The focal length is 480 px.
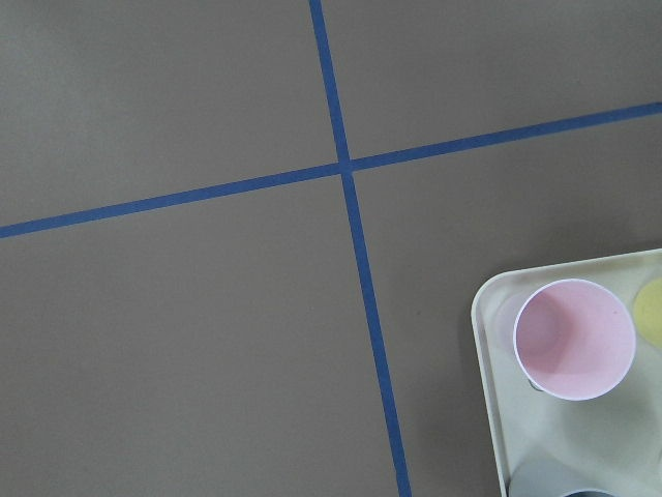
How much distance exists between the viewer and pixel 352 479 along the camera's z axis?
1.289 ft

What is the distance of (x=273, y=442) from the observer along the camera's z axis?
39.9 cm

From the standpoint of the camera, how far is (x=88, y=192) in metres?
0.422

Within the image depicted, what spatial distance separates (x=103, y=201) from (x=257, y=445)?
248 mm

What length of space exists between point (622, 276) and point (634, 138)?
0.115 meters

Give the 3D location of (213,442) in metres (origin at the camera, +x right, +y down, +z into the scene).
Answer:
(-0.099, 0.160, 0.402)

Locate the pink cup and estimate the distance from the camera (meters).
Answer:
(575, 338), 0.373 meters

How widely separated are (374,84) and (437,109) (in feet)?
0.187

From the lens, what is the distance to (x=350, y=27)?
41.7 centimetres

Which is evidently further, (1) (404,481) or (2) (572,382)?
(1) (404,481)

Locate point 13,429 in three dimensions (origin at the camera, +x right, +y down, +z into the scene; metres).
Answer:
(-0.274, 0.154, 0.413)

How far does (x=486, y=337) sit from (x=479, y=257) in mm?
65

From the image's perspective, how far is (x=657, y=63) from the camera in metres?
0.399

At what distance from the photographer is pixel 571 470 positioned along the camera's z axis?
1.248 ft

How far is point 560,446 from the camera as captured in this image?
1.253 ft

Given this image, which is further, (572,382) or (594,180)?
(594,180)

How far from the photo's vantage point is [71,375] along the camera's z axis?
0.413m

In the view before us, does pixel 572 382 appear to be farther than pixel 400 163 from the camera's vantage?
No
